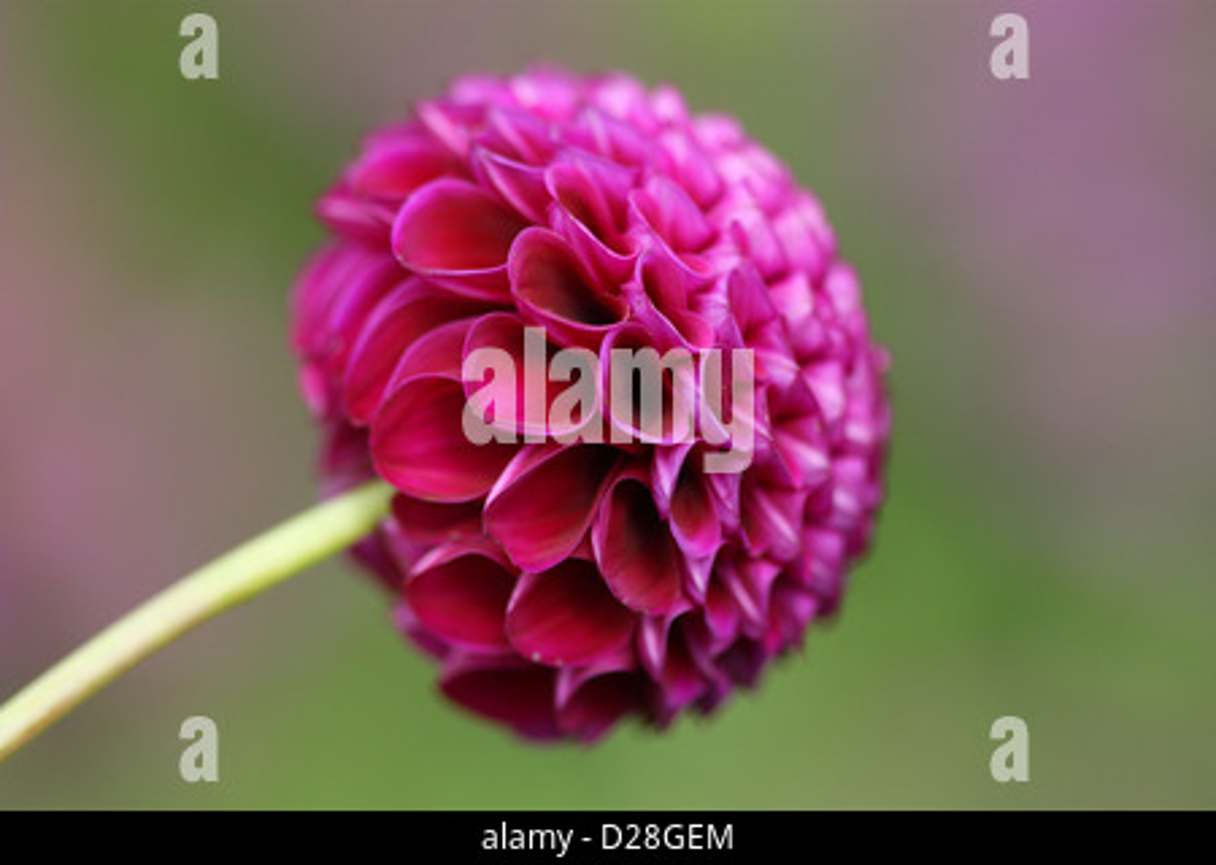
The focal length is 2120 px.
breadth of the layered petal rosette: 2 in
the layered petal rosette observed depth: 7 in
